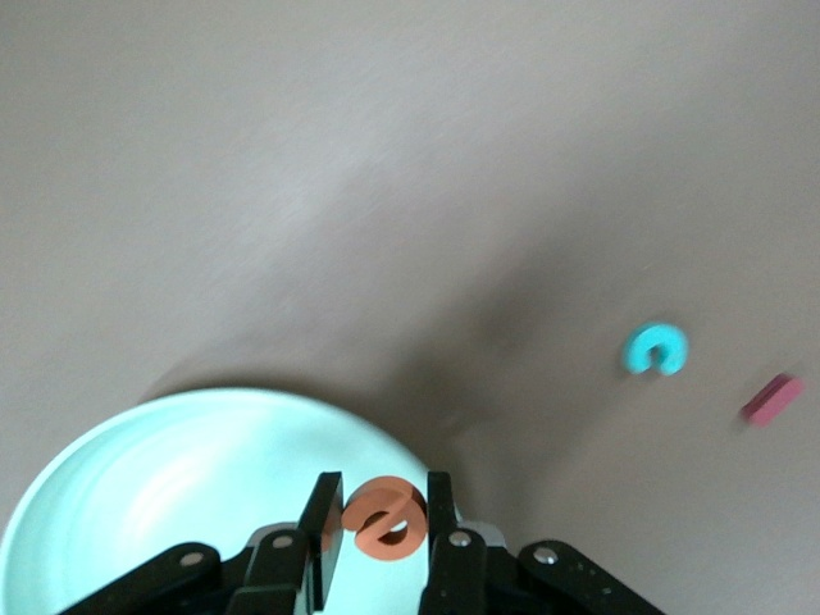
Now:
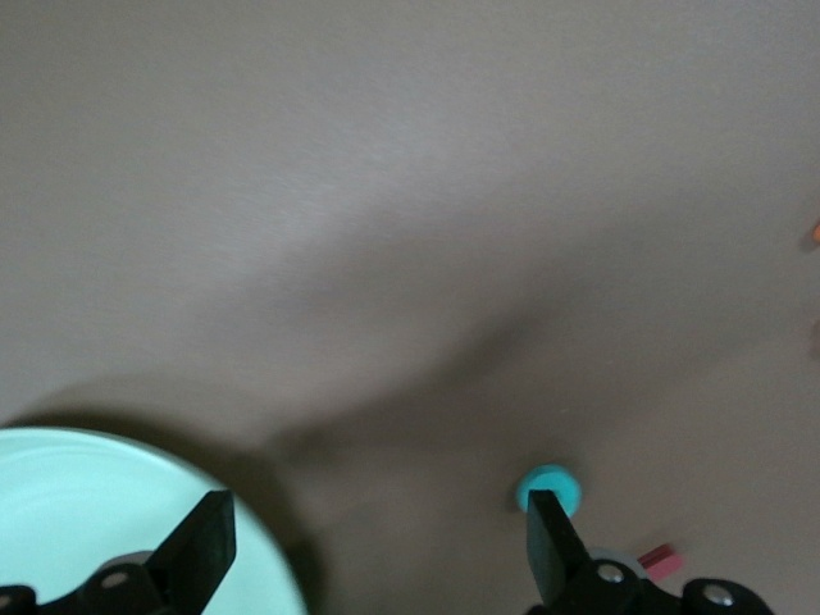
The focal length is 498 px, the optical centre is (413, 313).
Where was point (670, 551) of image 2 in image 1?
[785, 380]
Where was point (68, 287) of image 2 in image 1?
[155, 262]
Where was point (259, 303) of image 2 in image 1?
[336, 231]
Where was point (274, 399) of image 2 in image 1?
[373, 321]
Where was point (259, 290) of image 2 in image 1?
[333, 219]
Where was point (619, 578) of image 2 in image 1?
on the gripper
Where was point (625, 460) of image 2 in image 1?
[722, 300]
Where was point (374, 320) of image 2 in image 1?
[449, 221]
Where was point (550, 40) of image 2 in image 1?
out of view
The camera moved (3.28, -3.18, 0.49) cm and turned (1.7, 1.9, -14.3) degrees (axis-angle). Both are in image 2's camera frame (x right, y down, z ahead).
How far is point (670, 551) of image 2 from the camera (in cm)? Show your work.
In image 1: (785, 380)
Lens distortion: small
With the camera's turn undone = (785, 380) rotated by (-1.7, -1.9, 14.3) degrees = (733, 480)
Disparity in y = 480 − 551 = -71 px
Pixels from centre = 480 − 313 = 167 px
Depth = (focal length × move down − pixels from centre × move ahead) ÷ disparity = (498 × (-3.18) − 167 × 0.49) ÷ (-71) = (-1583.64 − 81.83) ÷ (-71) = -1665.47 ÷ (-71) = 23.5 cm
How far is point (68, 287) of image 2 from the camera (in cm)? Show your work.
In image 1: (155, 262)
Lens distortion: small
With the camera's turn undone = (155, 262) rotated by (-1.7, -1.9, 14.3) degrees = (154, 211)
Disparity in x = 154 − 68 = 86 px
Pixels from centre = 154 − 413 = -259 px
Depth = (focal length × move right − pixels from centre × move ahead) ÷ disparity = (498 × 3.28 − (-259) × 0.49) ÷ 86 = (1633.44 − (-126.91)) ÷ 86 = 1760.35 ÷ 86 = 20.5 cm
